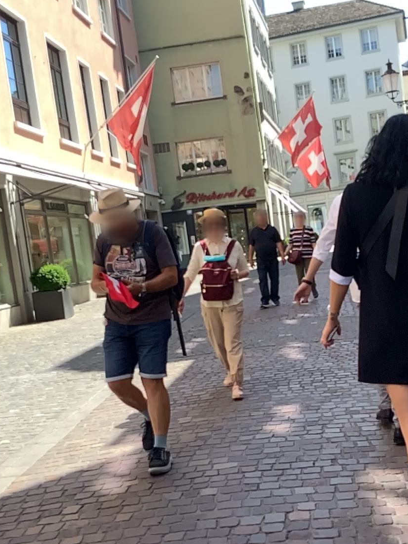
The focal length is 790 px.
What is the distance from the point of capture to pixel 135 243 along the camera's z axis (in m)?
4.47

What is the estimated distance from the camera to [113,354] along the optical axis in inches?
177

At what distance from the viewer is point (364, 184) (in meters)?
2.98

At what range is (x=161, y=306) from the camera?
15.1 ft

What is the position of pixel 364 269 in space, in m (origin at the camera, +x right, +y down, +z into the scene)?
(0.60, -0.01, 2.90)

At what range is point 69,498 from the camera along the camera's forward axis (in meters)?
4.19

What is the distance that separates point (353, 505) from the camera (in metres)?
3.51

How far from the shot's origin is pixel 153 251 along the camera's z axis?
4.50 metres

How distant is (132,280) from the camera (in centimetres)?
437

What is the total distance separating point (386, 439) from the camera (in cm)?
446

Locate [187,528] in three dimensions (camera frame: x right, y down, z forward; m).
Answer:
(-0.08, 1.15, 3.51)
